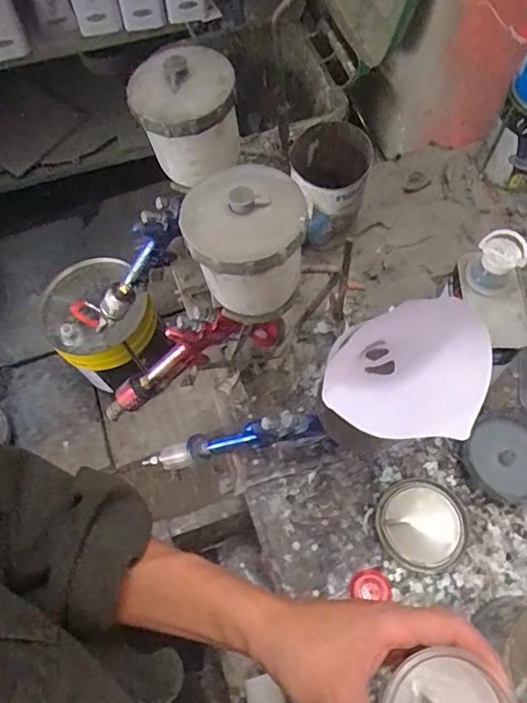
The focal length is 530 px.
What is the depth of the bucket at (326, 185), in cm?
73.6
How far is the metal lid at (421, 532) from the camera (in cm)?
58.4
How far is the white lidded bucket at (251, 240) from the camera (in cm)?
46.7
